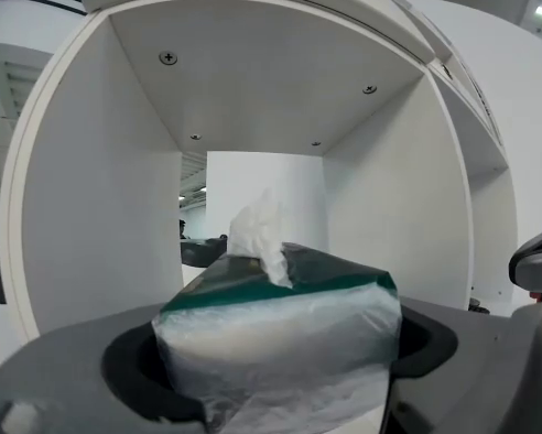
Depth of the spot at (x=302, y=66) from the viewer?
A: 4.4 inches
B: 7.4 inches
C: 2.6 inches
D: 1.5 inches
A

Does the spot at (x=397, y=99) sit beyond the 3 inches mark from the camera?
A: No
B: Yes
B

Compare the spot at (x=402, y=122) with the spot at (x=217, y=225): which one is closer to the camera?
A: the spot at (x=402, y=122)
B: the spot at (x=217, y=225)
A

